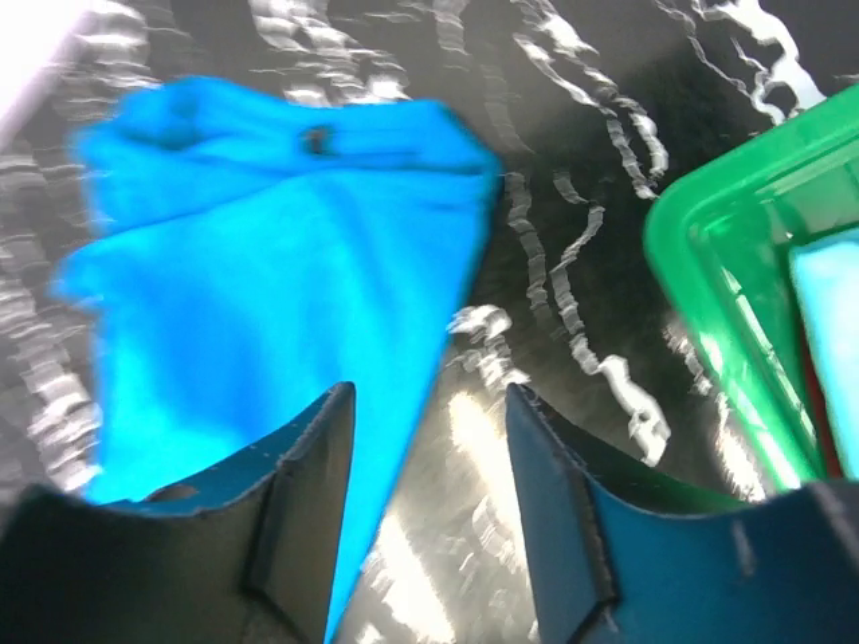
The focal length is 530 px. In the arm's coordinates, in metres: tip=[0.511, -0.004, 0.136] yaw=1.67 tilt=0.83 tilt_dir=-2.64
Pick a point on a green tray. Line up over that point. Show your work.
Green tray: pixel (720, 231)
Going straight down, the gripper lands at: (525, 339)
Error right in the picture ~ 0.082 m
Error up in the picture ~ 0.050 m
Picture right, in the arm's axes = (cos(yaw), sin(yaw)) = (cos(1.67), sin(1.67)) = (-0.099, 0.995)
Picture up, in the arm's axes = (-sin(yaw), cos(yaw)) = (-0.995, -0.099)
Move = error right * picture right + error up * picture up = 0.082 * (-0.099, 0.995) + 0.050 * (-0.995, -0.099) = (-0.058, 0.077) m
New position = tip + move = (0.511, -0.004) + (-0.058, 0.077) = (0.453, 0.073) m
Length of the move = sqrt((-0.058)**2 + 0.077**2) = 0.096 m
Lined up before the move (within 0.02 m)? 0.096 >= 0.02, so no
